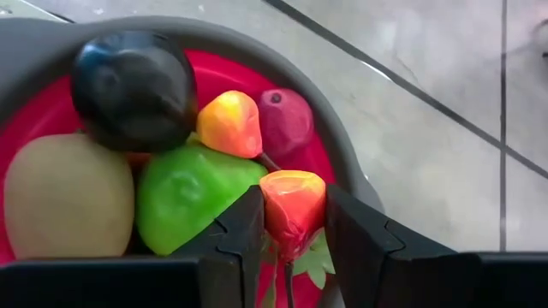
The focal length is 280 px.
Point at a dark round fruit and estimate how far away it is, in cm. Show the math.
Location: (132, 82)
Opposite edges: (71, 91), (195, 91)
Size in pixels = 195 − 71 = 124 px
Real size ≈ 5.2 cm
Distance from the camera = focal length × real size ÷ size in pixels = 280 × 5.2 ÷ 124 = 11.7 cm
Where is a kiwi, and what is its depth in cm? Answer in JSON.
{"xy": [69, 205], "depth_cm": 11.6}
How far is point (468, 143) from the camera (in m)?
2.02
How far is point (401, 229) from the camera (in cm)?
6.8
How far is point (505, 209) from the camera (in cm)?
205.4
